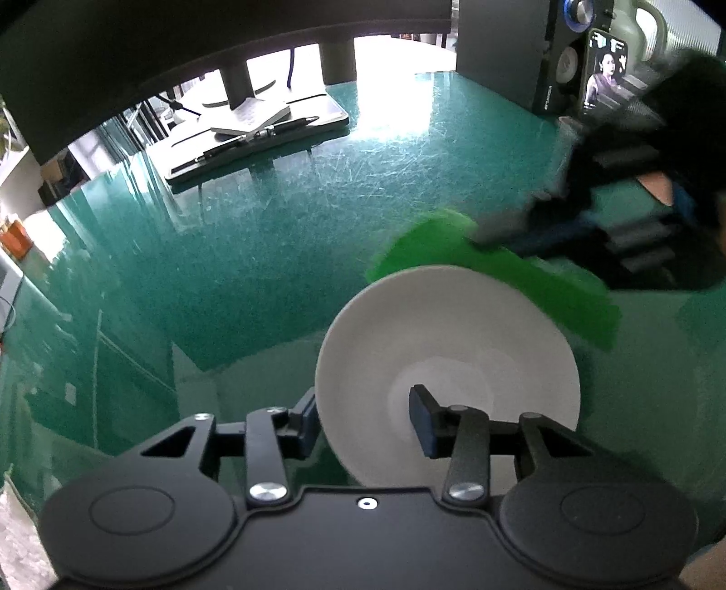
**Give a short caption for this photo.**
Robot grippers with a white plate at a green table

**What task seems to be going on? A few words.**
wiping a plate with a green cloth

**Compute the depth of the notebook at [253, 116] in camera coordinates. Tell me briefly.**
I'd estimate 34.4 centimeters.

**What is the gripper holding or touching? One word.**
plate

